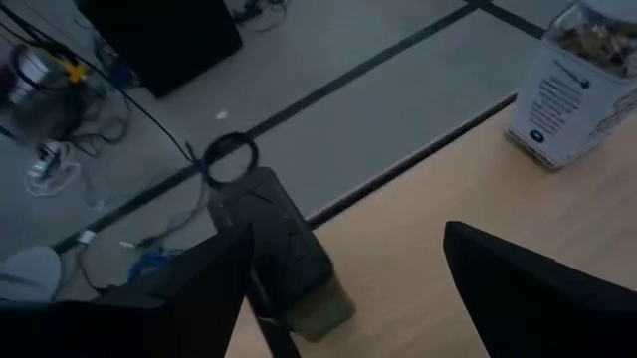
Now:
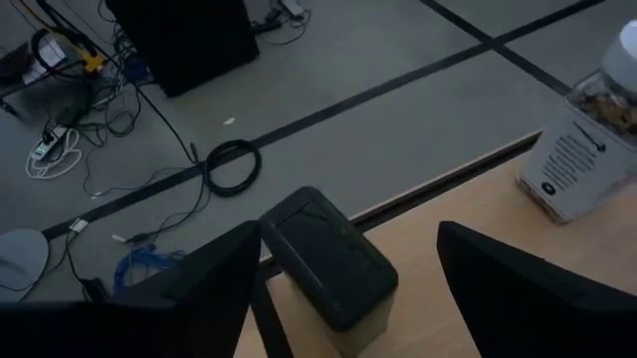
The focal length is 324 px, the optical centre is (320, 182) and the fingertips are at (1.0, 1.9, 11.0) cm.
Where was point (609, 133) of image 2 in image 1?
[592, 67]
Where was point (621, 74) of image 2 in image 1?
[598, 2]
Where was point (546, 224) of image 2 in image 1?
[539, 173]
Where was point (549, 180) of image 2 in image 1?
[537, 127]
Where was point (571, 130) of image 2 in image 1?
[554, 71]
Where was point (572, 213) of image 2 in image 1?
[564, 158]
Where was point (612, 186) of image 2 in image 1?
[601, 124]
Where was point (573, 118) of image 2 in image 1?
[554, 57]
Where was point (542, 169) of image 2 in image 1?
[529, 117]
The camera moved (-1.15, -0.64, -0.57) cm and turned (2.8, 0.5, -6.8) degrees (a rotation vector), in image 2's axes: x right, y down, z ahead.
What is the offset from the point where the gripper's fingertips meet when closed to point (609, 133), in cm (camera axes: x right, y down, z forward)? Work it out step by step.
Same point in image 1: (592, 67)
Lens distortion: small
Without the rotation = (592, 67) rotated by (-2.8, -0.5, 6.8) degrees = (594, 117)
Shift in y = 117 − 133 = -16 px
Pixels from centre = 117 − 182 = -65 px
Depth = (focal length × move down − pixels from centre × move ahead) / shift = (324 × (-0.64) − (-65) × (-0.57)) / (-16) = (-207.36 − 37.05) / (-16) = -244.41 / (-16) = 15.3 cm
Right of the camera ≈ 13.9 cm
Down from the camera ≈ -2.3 cm
Offset = (right, down, depth) − fingertips = (13.9, -2.3, 15.3) − (1.0, 1.9, 11.0) = (12.9, -4.2, 4.3) cm
Would closing now pinch that exact spot? no
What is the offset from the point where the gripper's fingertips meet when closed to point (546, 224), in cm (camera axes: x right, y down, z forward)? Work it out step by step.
Same point in image 1: (539, 173)
Lens distortion: small
Without the rotation = (539, 173) rotated by (-2.8, -0.5, 6.8) degrees = (534, 215)
Shift in x = 534 − 546 = -12 px
Pixels from centre = 534 − 320 = 214 px
Depth = (focal length × move right − pixels from centre × move ahead) / shift = (324 × (-1.15) − 214 × (-0.57)) / (-12) = (-372.6 − (-121.98)) / (-12) = -250.62 / (-12) = 20.9 cm
Right of the camera ≈ 14.8 cm
Down from the camera ≈ 2.8 cm
Offset = (right, down, depth) − fingertips = (14.8, 2.8, 20.9) − (1.0, 1.9, 11.0) = (13.8, 0.9, 9.9) cm
Would closing now pinch that exact spot? no
